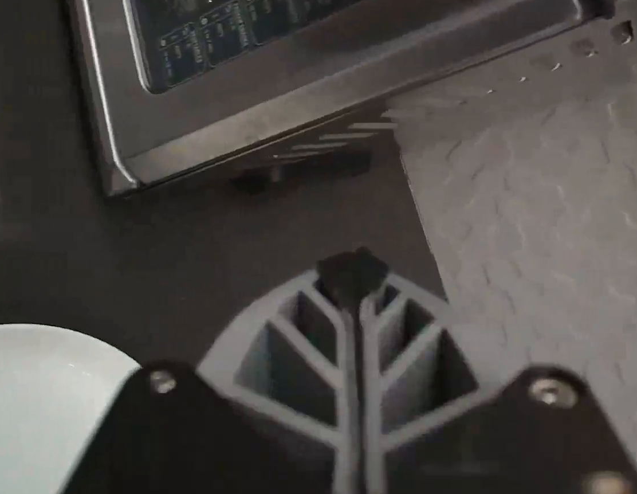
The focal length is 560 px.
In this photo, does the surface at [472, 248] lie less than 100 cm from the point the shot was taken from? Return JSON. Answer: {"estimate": true}
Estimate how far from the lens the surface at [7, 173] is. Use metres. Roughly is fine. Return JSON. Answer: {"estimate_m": 0.24}
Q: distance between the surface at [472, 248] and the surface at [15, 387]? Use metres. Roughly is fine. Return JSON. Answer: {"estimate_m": 0.46}
